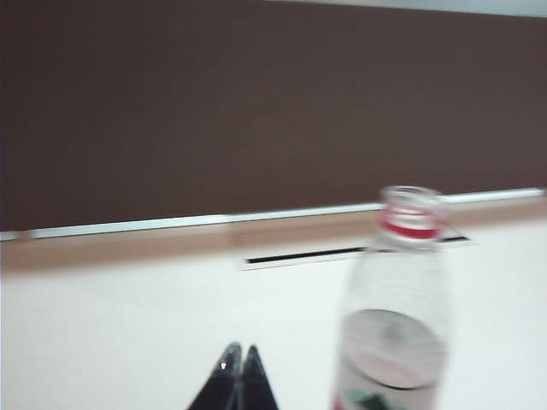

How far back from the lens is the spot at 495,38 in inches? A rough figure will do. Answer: 24 in
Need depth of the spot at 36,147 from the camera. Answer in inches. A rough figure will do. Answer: 21 in
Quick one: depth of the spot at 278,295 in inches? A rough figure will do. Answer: 19 in
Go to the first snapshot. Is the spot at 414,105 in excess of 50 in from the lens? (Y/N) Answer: N
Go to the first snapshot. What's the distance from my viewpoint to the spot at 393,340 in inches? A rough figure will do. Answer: 8 in
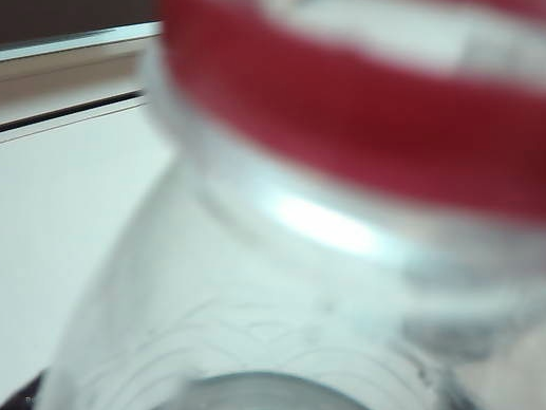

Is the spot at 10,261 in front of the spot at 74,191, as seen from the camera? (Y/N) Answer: Y
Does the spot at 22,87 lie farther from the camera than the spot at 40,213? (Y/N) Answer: Y
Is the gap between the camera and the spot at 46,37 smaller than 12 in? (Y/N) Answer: N
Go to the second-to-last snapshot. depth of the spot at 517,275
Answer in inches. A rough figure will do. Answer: 22 in
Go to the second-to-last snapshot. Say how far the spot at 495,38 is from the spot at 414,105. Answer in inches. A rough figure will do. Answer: 6 in
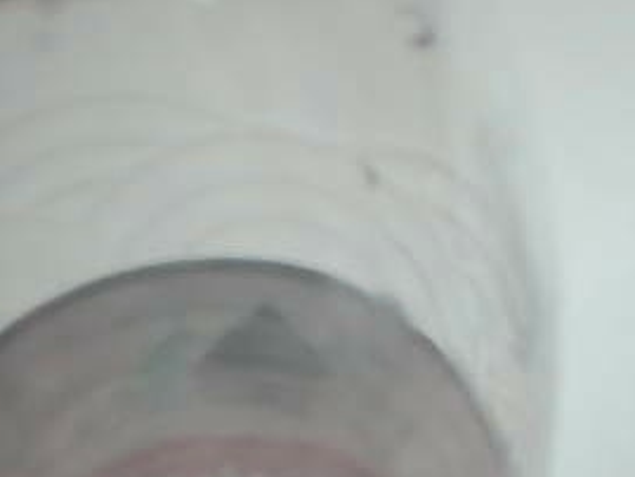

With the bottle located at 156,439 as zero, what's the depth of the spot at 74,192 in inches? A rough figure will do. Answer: 2 in
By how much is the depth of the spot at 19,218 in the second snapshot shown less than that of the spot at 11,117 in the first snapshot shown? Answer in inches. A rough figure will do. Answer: 7 in
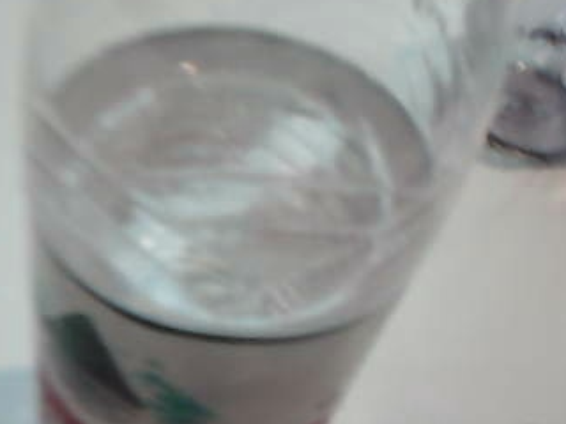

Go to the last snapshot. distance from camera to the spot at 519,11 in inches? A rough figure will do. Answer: 12 in
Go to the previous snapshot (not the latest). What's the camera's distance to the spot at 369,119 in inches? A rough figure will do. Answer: 13 in
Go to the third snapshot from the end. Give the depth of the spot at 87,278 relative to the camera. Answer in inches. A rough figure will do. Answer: 11 in
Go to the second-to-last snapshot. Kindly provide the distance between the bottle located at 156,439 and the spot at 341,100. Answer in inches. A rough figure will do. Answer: 5 in
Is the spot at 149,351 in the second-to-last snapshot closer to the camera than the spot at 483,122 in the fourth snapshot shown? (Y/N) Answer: Y
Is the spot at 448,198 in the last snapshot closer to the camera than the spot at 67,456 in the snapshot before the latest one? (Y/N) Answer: N
